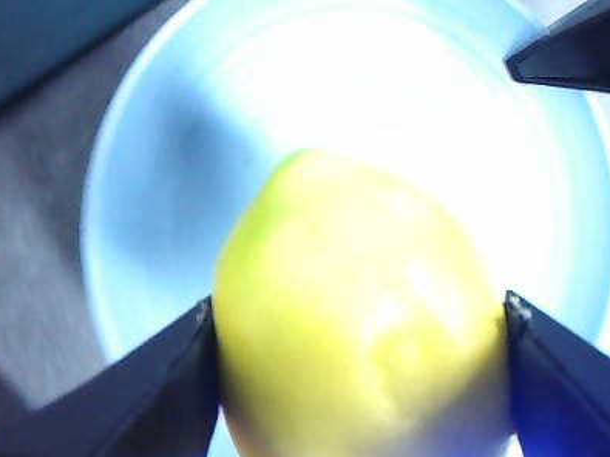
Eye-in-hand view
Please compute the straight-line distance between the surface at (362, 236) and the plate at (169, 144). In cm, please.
~14.3 centimeters.
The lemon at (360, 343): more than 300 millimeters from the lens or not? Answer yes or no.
No.
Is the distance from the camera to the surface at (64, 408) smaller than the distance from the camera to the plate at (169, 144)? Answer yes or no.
Yes.
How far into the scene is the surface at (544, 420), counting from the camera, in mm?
~109 millimeters.
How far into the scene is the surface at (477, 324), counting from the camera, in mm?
~113 millimeters.
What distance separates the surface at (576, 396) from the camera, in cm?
~9.9 centimeters.
